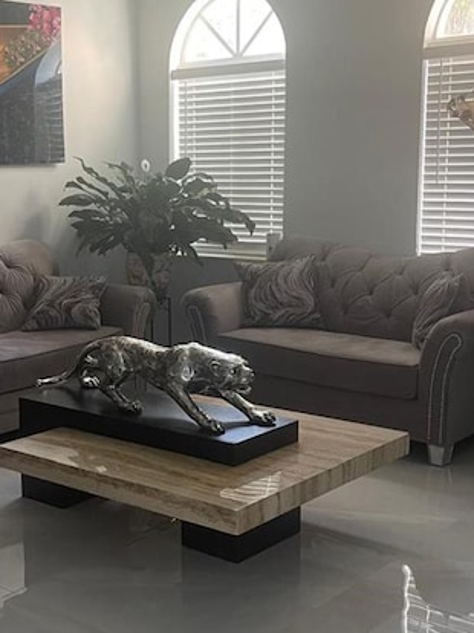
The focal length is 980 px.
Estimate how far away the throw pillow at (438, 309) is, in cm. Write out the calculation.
Edges: (449, 271), (419, 350)
Physical span ≈ 39.1 cm
Apparent span = √((449 − 419)² + (350 − 271)²) = 85 px
Distance from the camera = focal length × physical span ÷ apparent span = 980 × 39.1 ÷ 85 = 450.8 cm
